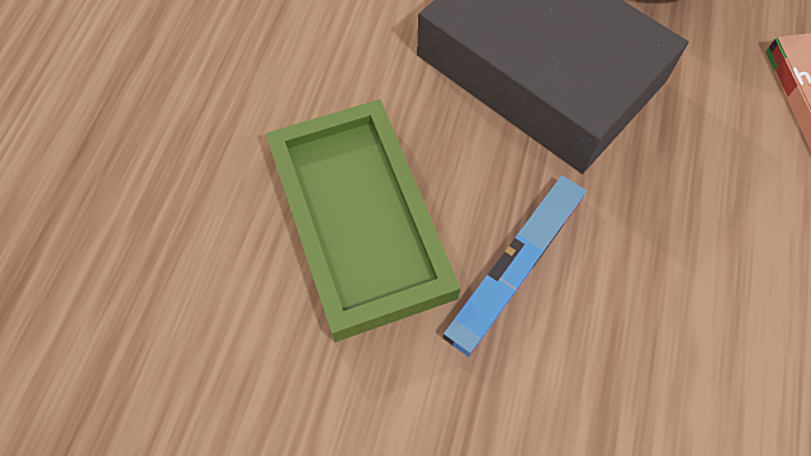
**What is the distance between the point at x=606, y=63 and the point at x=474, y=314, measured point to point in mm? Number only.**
155

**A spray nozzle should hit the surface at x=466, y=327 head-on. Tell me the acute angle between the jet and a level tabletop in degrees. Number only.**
90

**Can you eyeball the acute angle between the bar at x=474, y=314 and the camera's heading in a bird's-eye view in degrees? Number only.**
36

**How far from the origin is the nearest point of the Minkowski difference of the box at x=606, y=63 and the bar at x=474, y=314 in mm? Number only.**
12

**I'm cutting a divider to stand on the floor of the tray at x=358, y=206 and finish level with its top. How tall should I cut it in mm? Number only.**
8

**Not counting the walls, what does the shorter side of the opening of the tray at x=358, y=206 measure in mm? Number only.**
50

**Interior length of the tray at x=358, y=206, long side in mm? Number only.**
103

